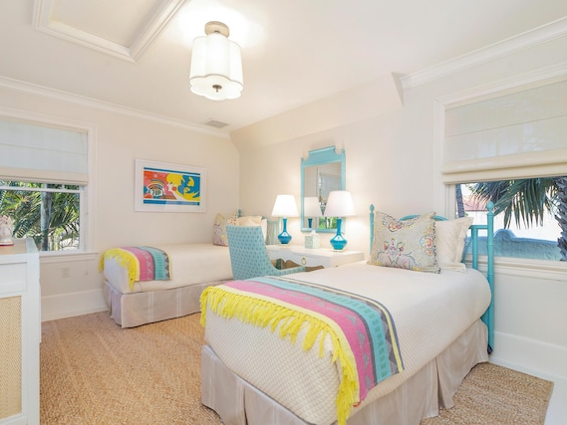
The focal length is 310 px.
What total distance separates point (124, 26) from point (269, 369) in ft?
7.96

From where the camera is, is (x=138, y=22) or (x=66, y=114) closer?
(x=138, y=22)

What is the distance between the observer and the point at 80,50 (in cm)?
245

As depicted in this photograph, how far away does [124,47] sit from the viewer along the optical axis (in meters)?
2.46

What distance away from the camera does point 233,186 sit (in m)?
4.90

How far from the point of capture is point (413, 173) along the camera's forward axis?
287cm

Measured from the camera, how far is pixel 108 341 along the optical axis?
2702 mm

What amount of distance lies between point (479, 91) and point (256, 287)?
234 cm

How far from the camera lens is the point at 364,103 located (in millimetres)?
3115

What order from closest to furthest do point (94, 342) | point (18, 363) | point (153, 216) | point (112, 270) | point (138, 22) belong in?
point (18, 363), point (138, 22), point (94, 342), point (112, 270), point (153, 216)

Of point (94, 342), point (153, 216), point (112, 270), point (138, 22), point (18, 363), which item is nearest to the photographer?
point (18, 363)

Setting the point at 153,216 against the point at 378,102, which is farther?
the point at 153,216

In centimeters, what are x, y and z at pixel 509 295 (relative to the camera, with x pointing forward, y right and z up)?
(235, 170, -62)

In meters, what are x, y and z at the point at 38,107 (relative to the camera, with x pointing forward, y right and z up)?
(3.20, -2.54, 1.08)

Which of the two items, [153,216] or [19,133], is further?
[153,216]

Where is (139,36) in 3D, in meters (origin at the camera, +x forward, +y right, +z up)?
(2.28, -1.06, 1.30)

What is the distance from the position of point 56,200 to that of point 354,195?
10.8 ft

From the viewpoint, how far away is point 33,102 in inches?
125

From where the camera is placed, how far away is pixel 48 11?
1.99 m

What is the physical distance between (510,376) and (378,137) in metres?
2.22

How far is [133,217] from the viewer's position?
386 cm

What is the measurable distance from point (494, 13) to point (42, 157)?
4.13 meters

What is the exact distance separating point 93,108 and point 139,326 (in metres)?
2.49
